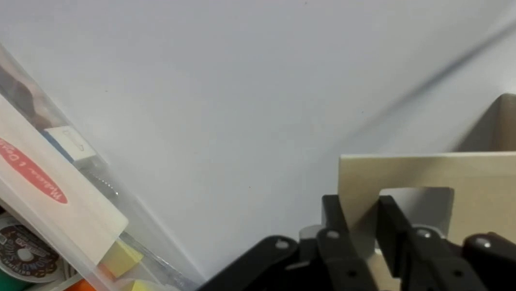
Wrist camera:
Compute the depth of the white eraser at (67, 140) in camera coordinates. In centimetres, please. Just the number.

26.1

